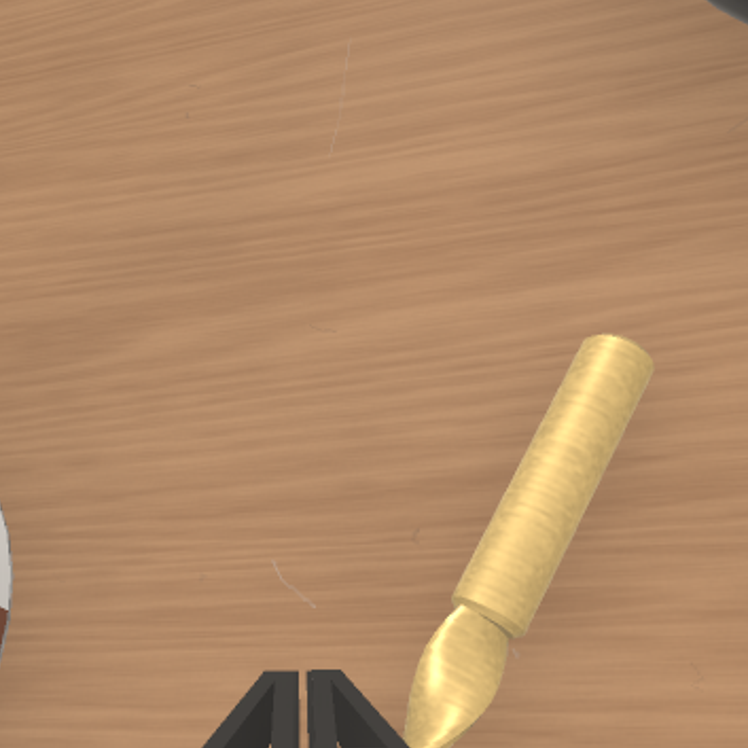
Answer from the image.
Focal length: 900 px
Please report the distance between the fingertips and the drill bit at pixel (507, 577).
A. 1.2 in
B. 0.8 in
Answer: A. 1.2 in
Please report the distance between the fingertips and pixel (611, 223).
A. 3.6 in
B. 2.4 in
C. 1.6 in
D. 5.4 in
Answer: A. 3.6 in
